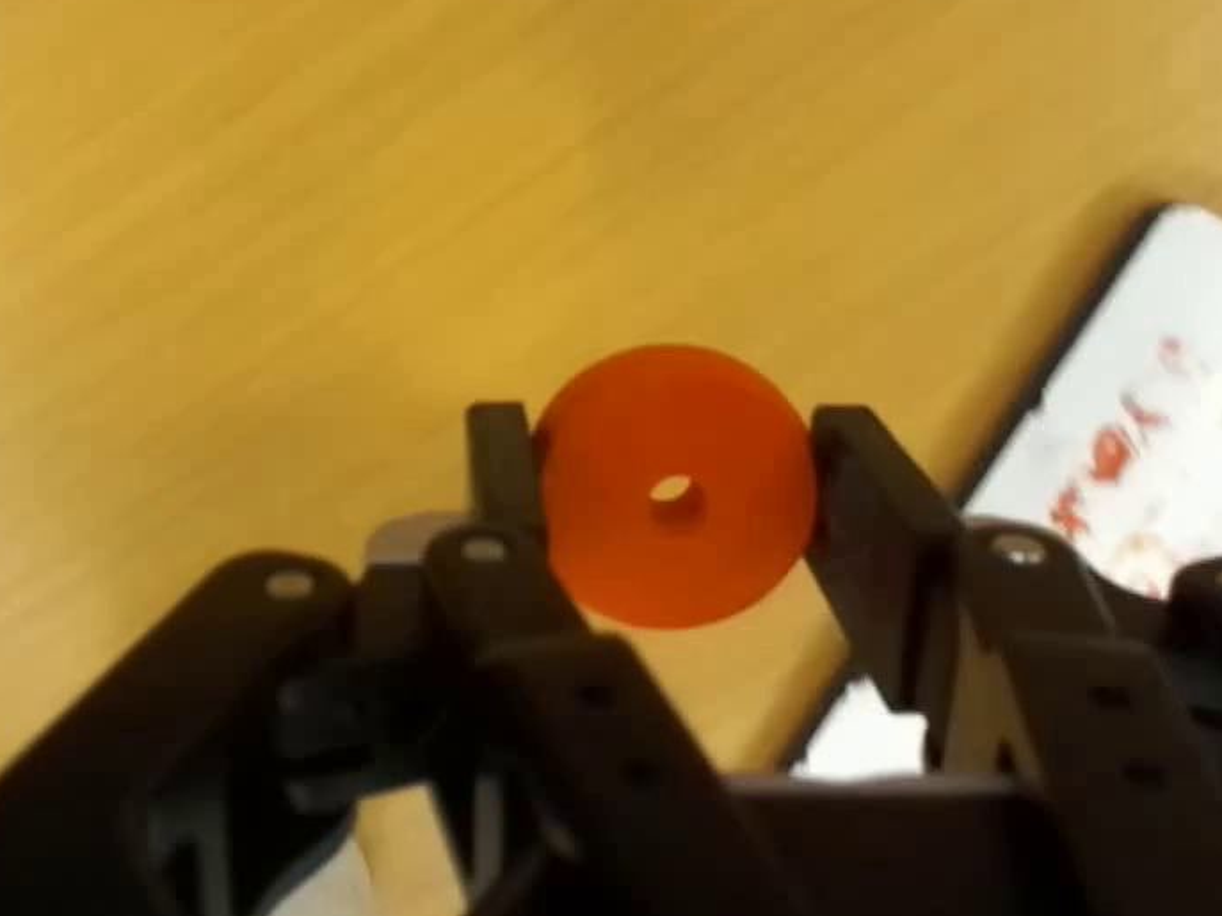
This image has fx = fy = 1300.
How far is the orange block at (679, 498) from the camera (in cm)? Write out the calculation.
Real size ≈ 3.6 cm
Edges: (660, 345), (696, 626)
Apparent size = √((696 - 660)² + (626 - 345)²) = 283 px
Distance from the camera = focal length · real size / apparent size = 1300 · 3.6 / 283 = 16.5 cm
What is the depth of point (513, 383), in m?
0.236
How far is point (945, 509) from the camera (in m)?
0.137
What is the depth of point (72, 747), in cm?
9.7
